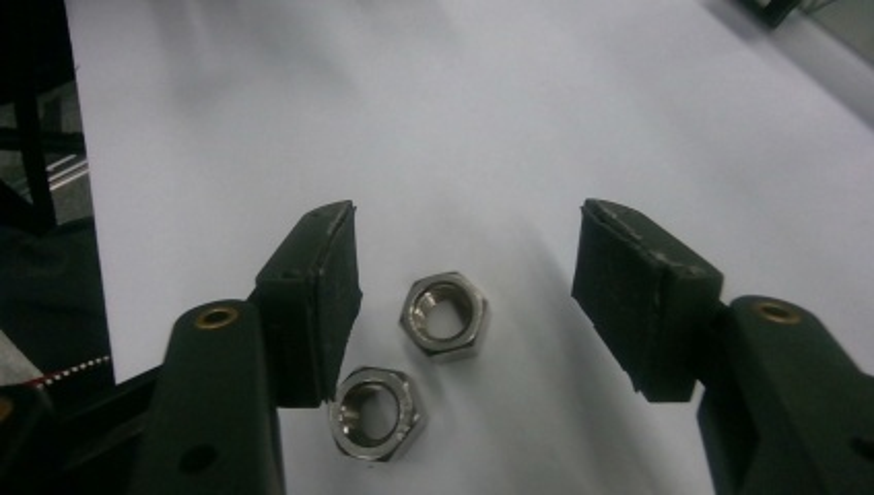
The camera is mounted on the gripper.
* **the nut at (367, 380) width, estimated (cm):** 2.2
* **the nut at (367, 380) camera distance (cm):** 10.8
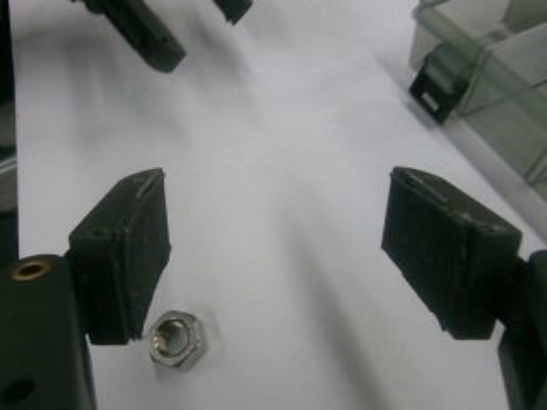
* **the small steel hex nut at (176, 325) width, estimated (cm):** 2.3
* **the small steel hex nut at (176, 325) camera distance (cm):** 15.5
